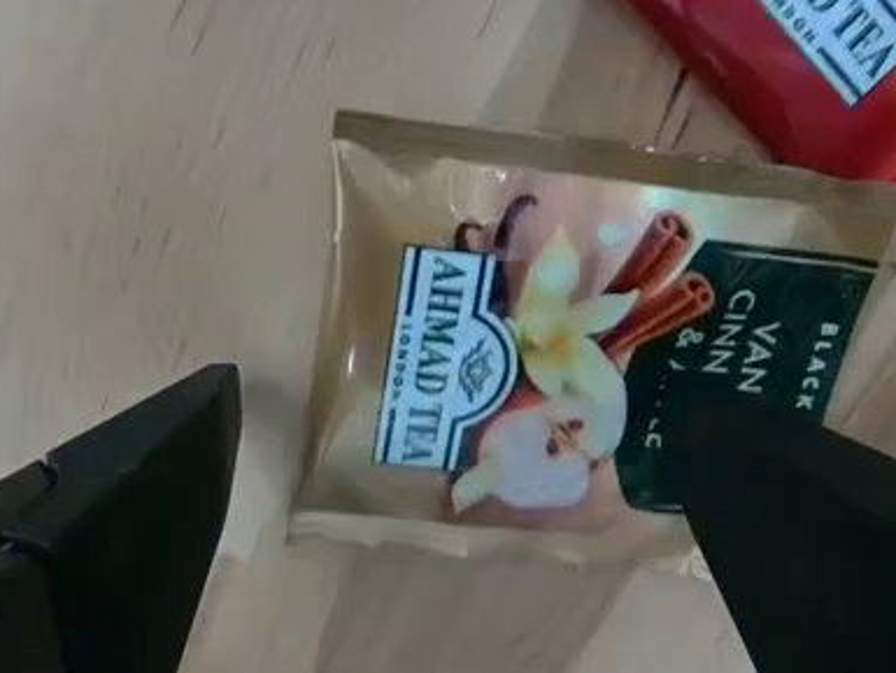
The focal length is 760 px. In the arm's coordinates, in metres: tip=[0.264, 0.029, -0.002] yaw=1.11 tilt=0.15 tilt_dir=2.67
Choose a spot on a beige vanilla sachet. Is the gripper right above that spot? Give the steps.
Beige vanilla sachet: pixel (580, 350)
Where the gripper would land: (467, 407)
Error right in the image ≈ 0.014 m
Error up in the image ≈ 0.010 m
Image right, in the arm's axes = (cos(yaw), sin(yaw)) = (cos(1.11), sin(1.11)) = (0.445, 0.896)
Image up, in the arm's axes = (-sin(yaw), cos(yaw)) = (-0.896, 0.445)
Move = error right * image right + error up * image up = 0.014 * (0.445, 0.896) + 0.010 * (-0.896, 0.445) = (-0.003, 0.017) m
Goal = tip + move = (0.264, 0.029) + (-0.003, 0.017) = (0.261, 0.046) m
Distance to move = sqrt((-0.003)^2 + 0.017^2) = 0.017 m
Lined up (within 0.02 m)? 0.017 < 0.02, so yes
